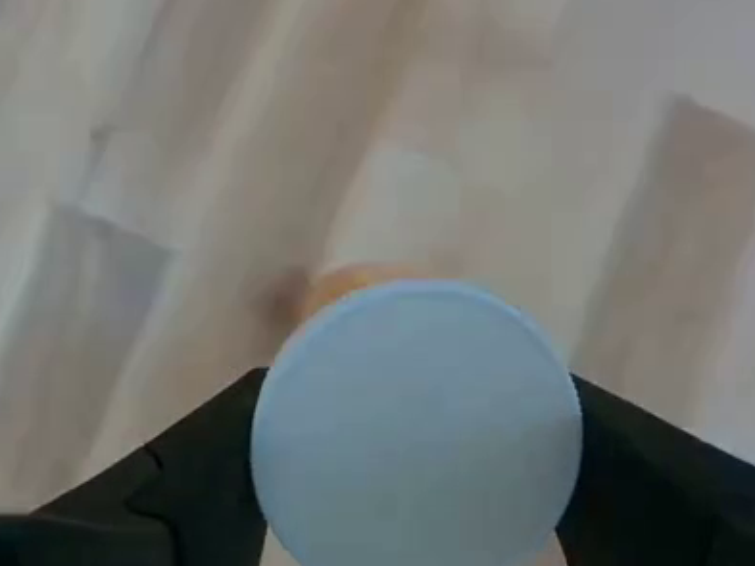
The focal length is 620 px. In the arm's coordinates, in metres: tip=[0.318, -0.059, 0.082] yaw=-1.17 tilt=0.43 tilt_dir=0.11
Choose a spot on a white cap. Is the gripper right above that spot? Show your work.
White cap: at (419, 428)
Spot straight below the gripper: (400, 396)
Offset right in the picture ≈ -0.003 m
Offset up in the picture ≈ -0.002 m
Picture right, in the arm's axes = (cos(yaw), sin(yaw)) = (cos(-1.17), sin(-1.17)) = (0.390, -0.921)
Picture up, in the arm's axes = (-sin(yaw), cos(yaw)) = (0.921, 0.390)
Move = offset right * picture right + offset up * picture up = -0.003 * (0.390, -0.921) + (-0.002) * (0.921, 0.390) = (-0.003, 0.002) m
Target = tip + move = (0.318, -0.059) + (-0.003, 0.002) = (0.315, -0.057) m
Length of the move = sqrt((-0.003)^2 + 0.002^2) = 0.004 m
Lined up (within 0.02 m)? 0.004 < 0.02, so yes
